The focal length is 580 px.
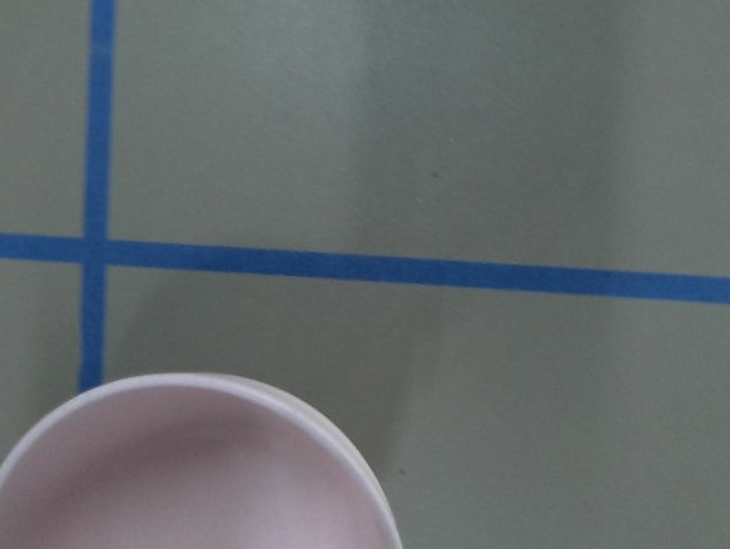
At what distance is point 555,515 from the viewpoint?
233 mm

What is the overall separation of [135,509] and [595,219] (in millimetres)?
203

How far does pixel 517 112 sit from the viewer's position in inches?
9.19

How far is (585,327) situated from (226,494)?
153 mm

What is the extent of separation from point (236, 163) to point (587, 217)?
14.3 cm

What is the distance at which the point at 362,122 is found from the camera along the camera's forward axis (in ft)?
0.76

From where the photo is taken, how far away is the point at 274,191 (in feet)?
0.76

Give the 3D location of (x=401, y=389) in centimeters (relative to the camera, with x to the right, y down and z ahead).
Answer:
(1.5, 4.6, 23.3)

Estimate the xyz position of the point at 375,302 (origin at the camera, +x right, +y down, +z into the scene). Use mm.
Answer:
(4, 11, 233)

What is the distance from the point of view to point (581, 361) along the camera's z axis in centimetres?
23.4

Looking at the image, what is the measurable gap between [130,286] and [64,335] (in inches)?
1.33

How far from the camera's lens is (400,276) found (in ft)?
0.76

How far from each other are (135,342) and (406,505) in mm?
128

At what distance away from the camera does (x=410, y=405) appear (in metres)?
0.23

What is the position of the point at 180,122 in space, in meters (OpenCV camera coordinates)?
(-0.074, -0.061, 0.232)

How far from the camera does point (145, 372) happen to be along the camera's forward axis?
23.2 centimetres

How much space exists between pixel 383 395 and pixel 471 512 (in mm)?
59

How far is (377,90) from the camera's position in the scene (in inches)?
9.16
